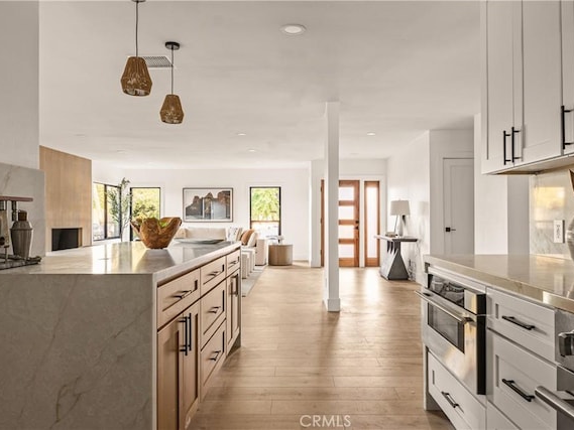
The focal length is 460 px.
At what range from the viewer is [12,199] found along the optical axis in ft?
6.75

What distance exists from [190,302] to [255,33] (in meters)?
2.10

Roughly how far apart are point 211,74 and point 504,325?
3.44 m

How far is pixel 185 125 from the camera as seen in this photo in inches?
260

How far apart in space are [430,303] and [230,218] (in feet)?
32.7

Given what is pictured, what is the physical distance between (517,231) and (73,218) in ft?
26.7

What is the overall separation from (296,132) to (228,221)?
5.41 m

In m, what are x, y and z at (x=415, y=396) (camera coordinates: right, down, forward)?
(0.78, 1.11, 2.78)

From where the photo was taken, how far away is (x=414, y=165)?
791 cm

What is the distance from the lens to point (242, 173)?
12.1 meters

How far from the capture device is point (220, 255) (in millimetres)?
2927

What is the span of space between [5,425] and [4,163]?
44.4 inches

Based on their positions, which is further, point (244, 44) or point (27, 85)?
point (244, 44)

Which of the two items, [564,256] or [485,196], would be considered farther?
[485,196]

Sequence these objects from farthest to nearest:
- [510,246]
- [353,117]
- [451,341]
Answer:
[353,117]
[510,246]
[451,341]

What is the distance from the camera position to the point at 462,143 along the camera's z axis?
6.97 metres

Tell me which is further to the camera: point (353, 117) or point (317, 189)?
point (317, 189)

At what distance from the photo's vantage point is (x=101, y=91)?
4.83 meters

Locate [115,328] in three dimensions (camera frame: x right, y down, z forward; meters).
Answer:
(-0.59, 0.40, 1.59)

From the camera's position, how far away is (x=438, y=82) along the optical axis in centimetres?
449

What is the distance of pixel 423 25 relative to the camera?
3.17m

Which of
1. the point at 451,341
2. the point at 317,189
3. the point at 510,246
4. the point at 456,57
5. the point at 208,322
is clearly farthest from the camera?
the point at 317,189

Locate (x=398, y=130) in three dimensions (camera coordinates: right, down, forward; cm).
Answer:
(171, -129, 694)
